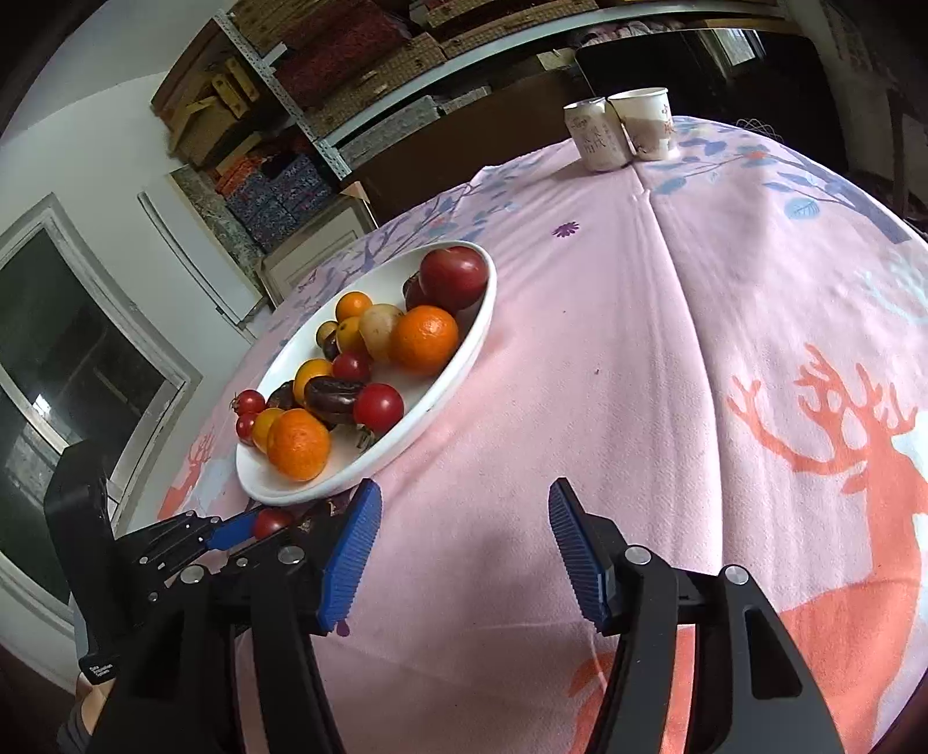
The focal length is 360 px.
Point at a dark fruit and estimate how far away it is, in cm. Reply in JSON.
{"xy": [452, 276], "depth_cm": 19.8}
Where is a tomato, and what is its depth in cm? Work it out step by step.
Pixel: (378, 406)
Endpoints: (368, 427), (391, 386)
Span in pixels = √((391 - 368)² + (427 - 386)²) = 47 px
Physical span ≈ 2.6 cm
Depth = focal length · physical span / span in pixels = 360 · 2.6 / 47 = 19.9 cm
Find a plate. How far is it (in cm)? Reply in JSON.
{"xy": [384, 283], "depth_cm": 33.7}
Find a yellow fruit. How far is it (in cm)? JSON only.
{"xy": [317, 365], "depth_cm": 26.5}
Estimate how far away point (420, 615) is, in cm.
13.2
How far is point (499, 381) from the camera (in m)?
0.203
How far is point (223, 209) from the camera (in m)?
1.228
